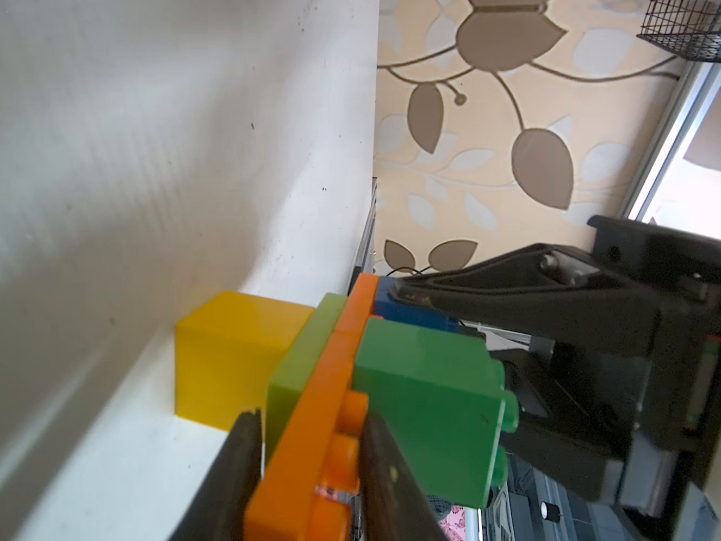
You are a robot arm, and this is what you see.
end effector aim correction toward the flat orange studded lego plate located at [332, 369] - 0.006 m right, 0.015 m up
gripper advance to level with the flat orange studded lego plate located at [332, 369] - 0.006 m
